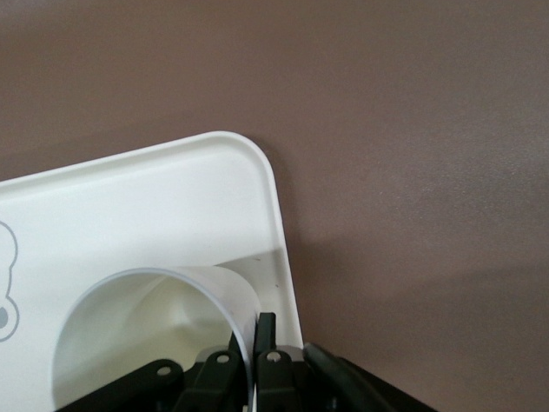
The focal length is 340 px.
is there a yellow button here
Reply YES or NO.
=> NO
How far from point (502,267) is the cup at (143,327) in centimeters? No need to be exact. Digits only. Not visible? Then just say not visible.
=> 19
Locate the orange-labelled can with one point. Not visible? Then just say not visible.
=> not visible
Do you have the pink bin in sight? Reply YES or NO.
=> NO
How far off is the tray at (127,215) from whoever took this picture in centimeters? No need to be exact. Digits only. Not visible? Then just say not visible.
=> 21
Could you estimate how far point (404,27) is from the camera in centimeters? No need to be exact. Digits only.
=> 19
